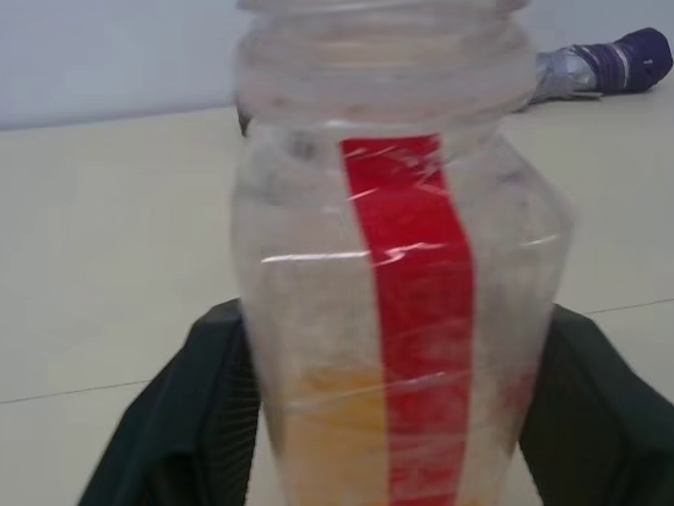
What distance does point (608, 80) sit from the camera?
46.5 centimetres

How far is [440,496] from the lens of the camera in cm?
7.0

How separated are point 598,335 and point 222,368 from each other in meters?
0.055

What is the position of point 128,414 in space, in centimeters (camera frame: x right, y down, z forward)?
(-2.8, 2.1, 6.3)

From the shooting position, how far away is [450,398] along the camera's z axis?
6.6 centimetres

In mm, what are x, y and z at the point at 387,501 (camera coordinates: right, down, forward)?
(7, 36, 69)

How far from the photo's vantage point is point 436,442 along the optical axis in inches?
2.63

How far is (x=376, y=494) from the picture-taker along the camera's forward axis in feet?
0.225

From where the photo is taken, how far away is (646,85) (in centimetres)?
47.4

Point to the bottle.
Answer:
(393,338)

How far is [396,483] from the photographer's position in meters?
0.068

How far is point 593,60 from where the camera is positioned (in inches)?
17.94
